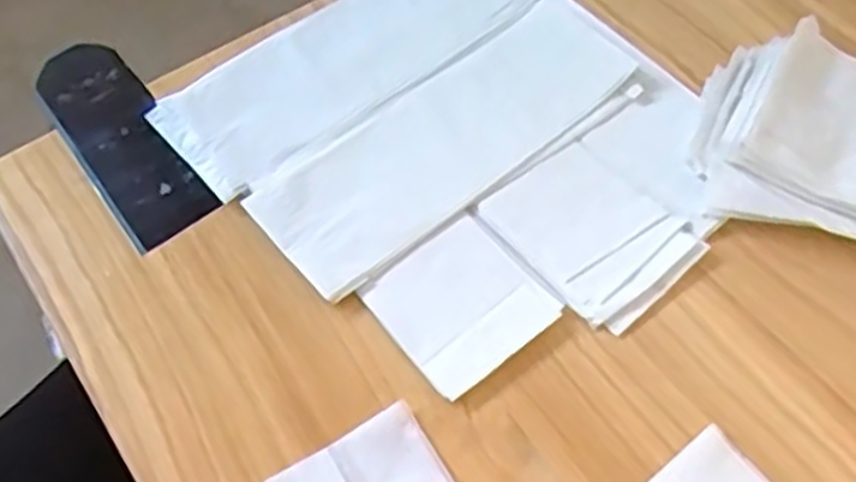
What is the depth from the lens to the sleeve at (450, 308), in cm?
45.8
